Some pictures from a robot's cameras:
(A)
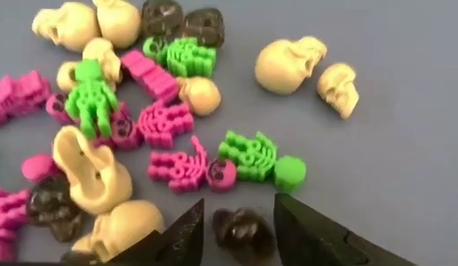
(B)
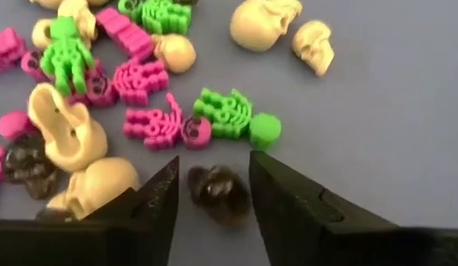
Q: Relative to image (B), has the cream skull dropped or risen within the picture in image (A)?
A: Dropped
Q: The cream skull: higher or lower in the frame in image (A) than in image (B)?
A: Lower
